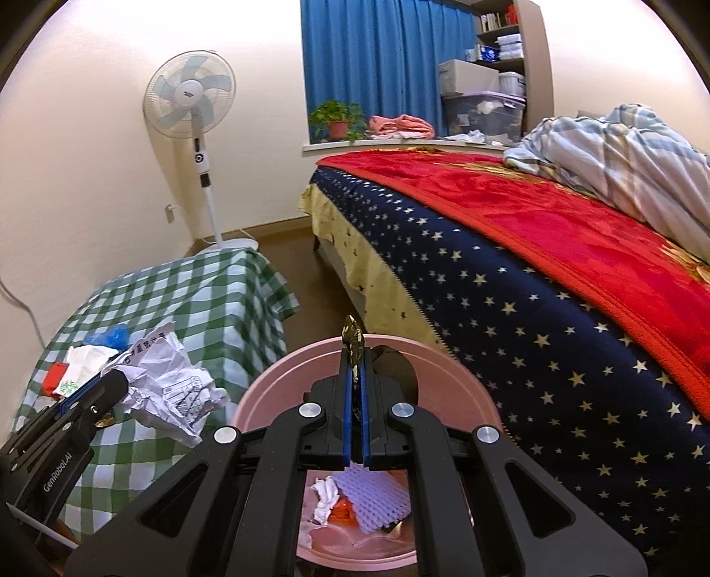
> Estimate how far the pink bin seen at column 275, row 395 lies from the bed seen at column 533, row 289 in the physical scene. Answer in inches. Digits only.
10.4
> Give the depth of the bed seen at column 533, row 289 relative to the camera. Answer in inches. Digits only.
6.8
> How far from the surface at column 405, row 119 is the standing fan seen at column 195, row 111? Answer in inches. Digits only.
48.6
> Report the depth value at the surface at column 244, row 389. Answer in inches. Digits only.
10.3
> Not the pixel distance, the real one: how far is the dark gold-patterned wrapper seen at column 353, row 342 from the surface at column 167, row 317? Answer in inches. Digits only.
13.7
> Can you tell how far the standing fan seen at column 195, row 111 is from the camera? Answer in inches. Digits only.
33.8
